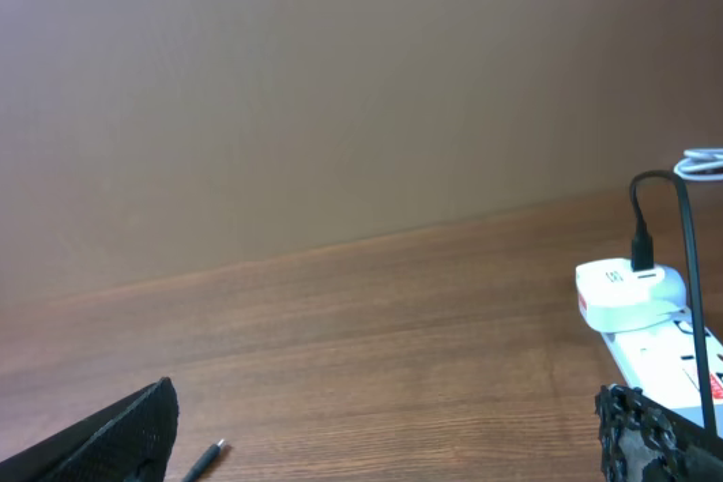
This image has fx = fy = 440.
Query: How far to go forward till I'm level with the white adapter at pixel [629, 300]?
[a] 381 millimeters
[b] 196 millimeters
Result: b
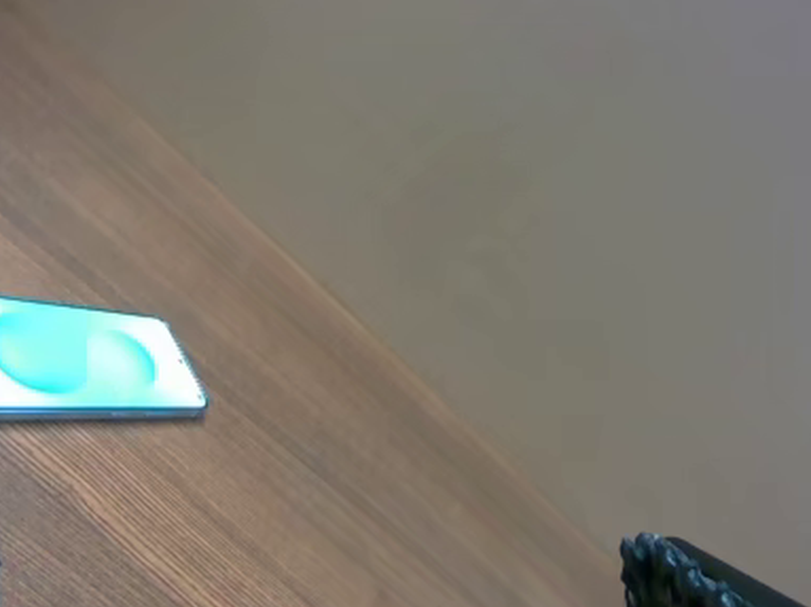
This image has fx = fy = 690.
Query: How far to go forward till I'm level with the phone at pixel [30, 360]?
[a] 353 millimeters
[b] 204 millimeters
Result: b
